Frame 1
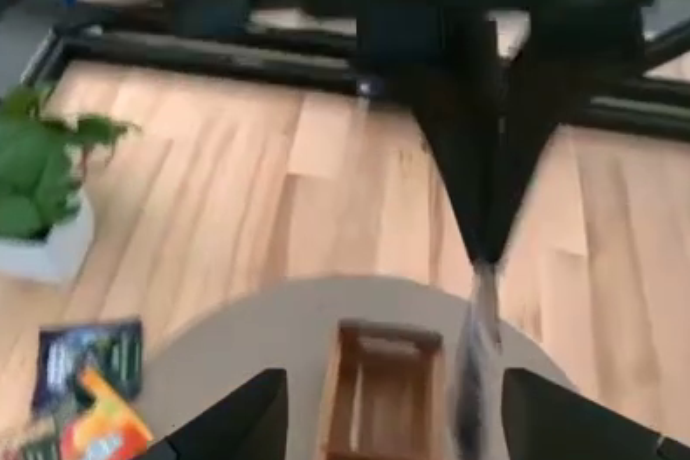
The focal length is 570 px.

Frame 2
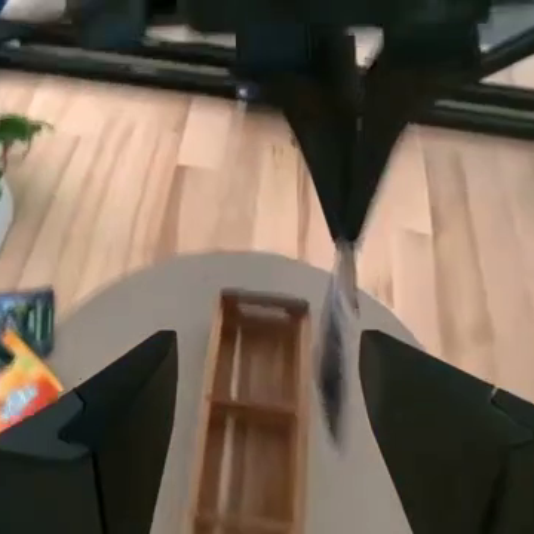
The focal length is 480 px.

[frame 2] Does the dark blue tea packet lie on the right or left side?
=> left
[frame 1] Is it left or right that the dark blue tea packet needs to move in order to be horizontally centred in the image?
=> right
